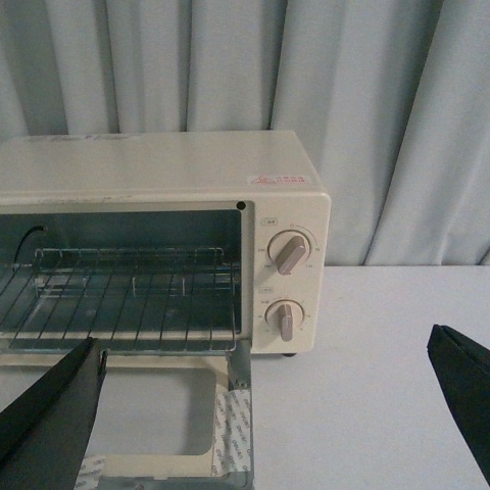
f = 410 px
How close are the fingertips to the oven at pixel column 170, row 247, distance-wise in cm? Straight-line range from the fingertips to the oven: 44.7 cm.
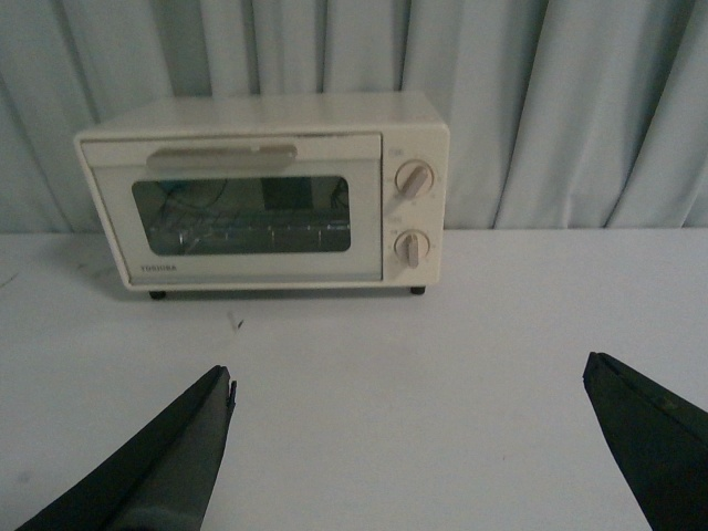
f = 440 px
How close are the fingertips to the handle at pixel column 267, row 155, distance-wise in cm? Straight-line range from the fingertips to the handle at pixel column 267, row 155: 36.5 cm.
